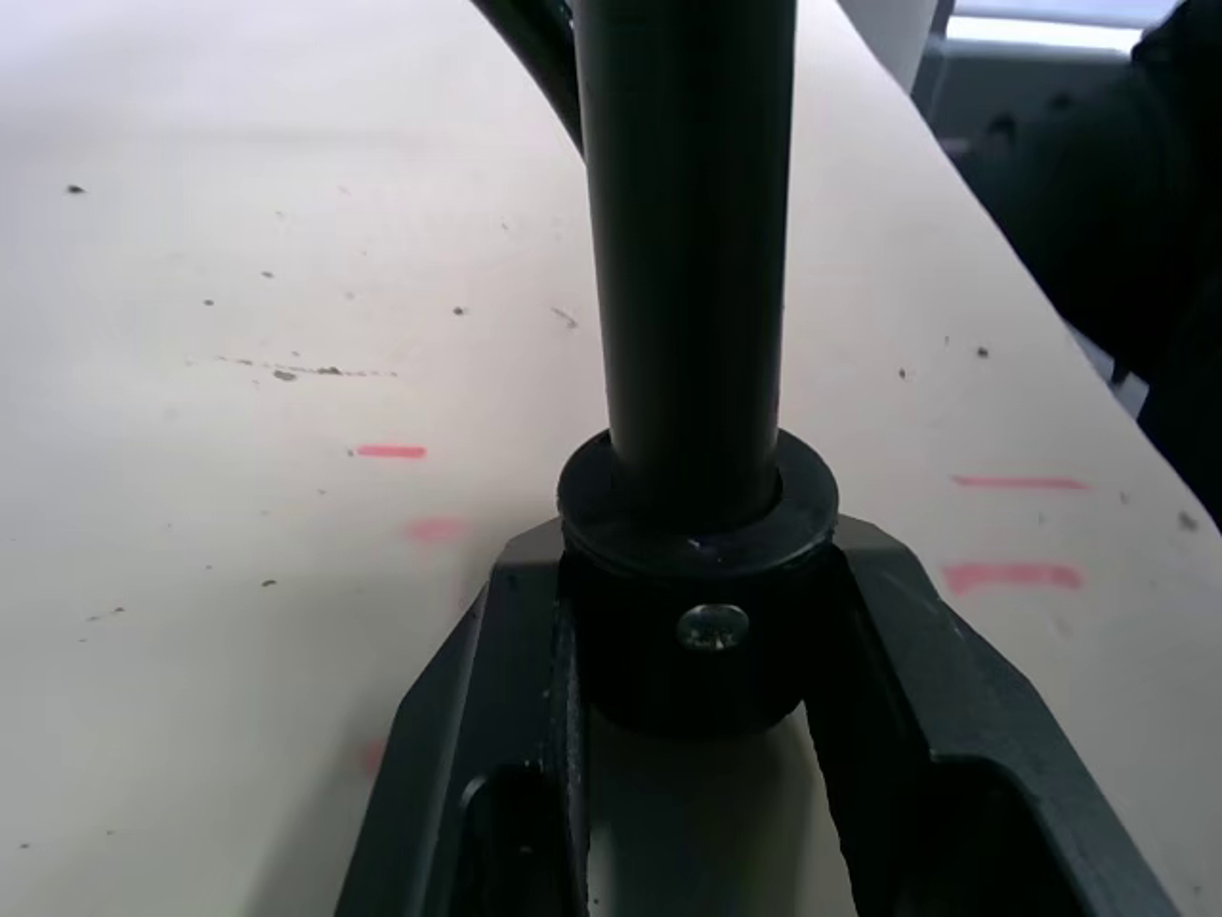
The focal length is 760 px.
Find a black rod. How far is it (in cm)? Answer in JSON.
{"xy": [701, 390], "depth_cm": 6.6}
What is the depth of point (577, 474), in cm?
8.0
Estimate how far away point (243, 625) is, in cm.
9.6
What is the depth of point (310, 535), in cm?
10.8
